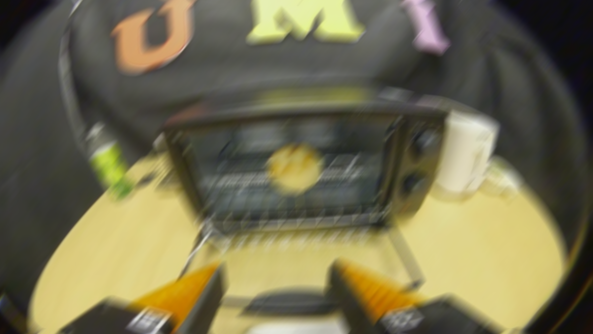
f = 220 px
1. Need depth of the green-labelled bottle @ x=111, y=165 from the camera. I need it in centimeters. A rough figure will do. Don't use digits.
Thirty-three centimetres
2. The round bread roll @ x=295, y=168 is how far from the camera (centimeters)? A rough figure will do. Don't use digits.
Twenty-five centimetres
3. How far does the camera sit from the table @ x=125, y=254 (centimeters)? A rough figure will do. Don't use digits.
Twenty-three centimetres
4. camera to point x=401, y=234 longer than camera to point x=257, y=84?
No
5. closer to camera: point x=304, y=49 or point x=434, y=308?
Point x=434, y=308
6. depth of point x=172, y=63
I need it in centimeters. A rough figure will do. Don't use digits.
Forty-eight centimetres
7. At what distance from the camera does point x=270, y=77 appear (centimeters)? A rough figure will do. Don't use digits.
Fifty-four centimetres
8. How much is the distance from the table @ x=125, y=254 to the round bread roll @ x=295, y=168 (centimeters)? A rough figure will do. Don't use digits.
Thirty centimetres
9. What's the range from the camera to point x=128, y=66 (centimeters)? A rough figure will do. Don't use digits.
Forty-five centimetres
